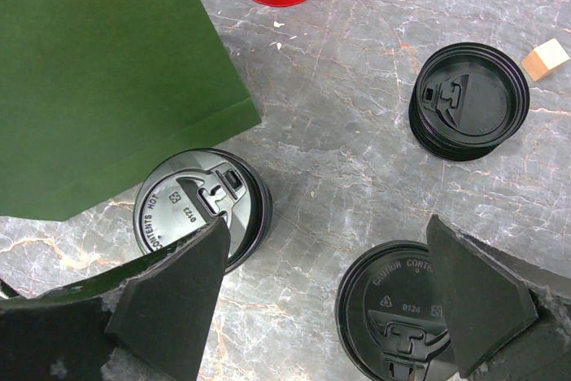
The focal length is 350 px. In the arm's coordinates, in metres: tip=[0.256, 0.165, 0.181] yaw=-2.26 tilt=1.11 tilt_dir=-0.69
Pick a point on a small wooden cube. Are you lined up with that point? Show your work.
Small wooden cube: at (549, 55)
Where the gripper would land if it went straight down: (328, 247)
Gap right in the picture ≈ 0.210 m
Gap up in the picture ≈ 0.178 m
Picture right, in the arm's axes = (cos(yaw), sin(yaw)) = (cos(-2.26), sin(-2.26)) = (-0.636, -0.772)
Picture up, in the arm's axes = (-sin(yaw), cos(yaw)) = (0.772, -0.636)
Move = gap right × picture right + gap up × picture up = 0.210 × (-0.636, -0.772) + 0.178 × (0.772, -0.636) = (0.004, -0.275) m
Goal = tip + move = (0.256, 0.165) + (0.004, -0.275) = (0.260, -0.110) m
Length of the move = √(0.004² + (-0.275)²) = 0.275 m
Lined up (within 0.02 m)? 0.275 ≥ 0.02, so no
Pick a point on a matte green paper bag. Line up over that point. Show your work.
Matte green paper bag: at (118, 91)
Where the gripper would land if it went straight down: (328, 247)
Gap right in the picture ≈ -0.122 m
Gap up in the picture ≈ 0.082 m
Picture right, in the arm's axes = (cos(yaw), sin(yaw)) = (cos(-2.26), sin(-2.26)) = (-0.636, -0.772)
Picture up, in the arm's axes = (-sin(yaw), cos(yaw)) = (0.772, -0.636)
Move = gap right × picture right + gap up × picture up = -0.122 × (-0.636, -0.772) + 0.082 × (0.772, -0.636) = (0.141, 0.042) m
Goal = tip + move = (0.256, 0.165) + (0.141, 0.042) = (0.397, 0.207) m
Length of the move = √(0.141² + 0.042²) = 0.147 m
Lined up already (within 0.02 m)? 0.147 ≥ 0.02, so no
